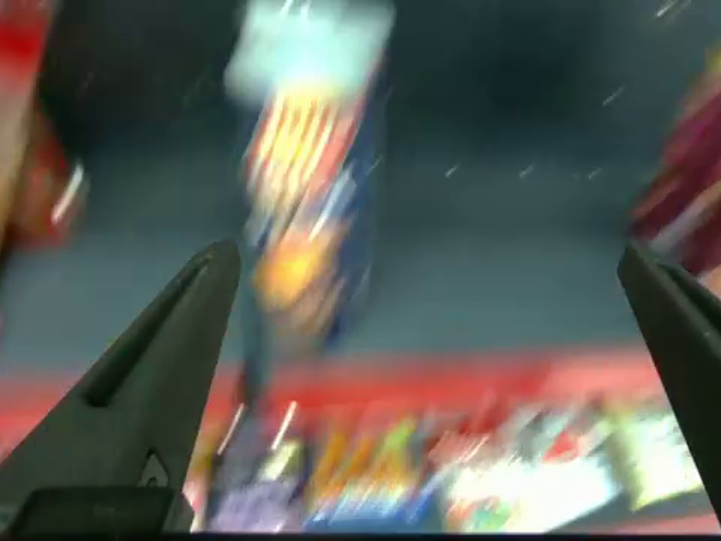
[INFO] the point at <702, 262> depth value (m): 0.40
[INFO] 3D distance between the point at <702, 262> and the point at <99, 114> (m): 0.57
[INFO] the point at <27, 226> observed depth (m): 0.41
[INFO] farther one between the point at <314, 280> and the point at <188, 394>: point at <314, 280>
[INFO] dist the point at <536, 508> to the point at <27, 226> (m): 0.67
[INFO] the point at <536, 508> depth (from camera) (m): 0.65
